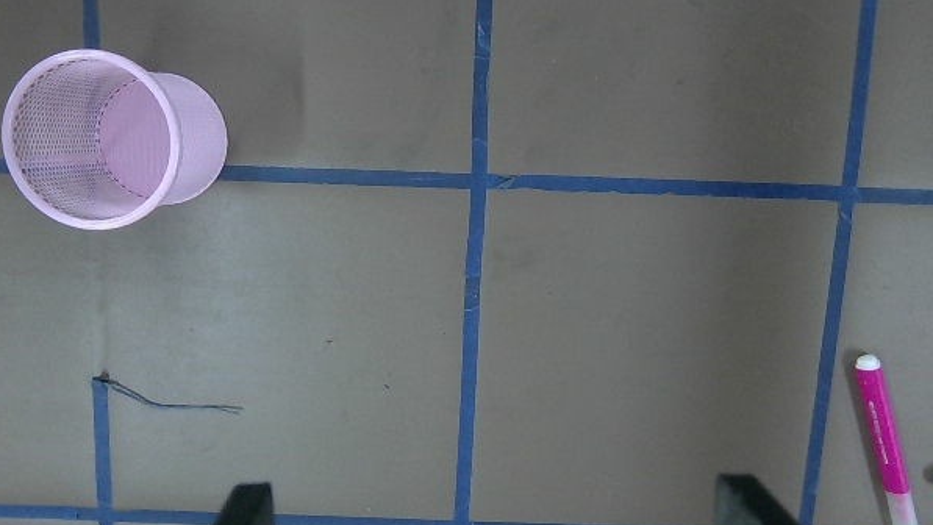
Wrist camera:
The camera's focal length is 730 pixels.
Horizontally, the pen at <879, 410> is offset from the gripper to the right.
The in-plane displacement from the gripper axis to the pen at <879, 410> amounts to 280 millimeters right and 94 millimeters down.
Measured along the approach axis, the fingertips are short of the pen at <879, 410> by 312 millimeters.
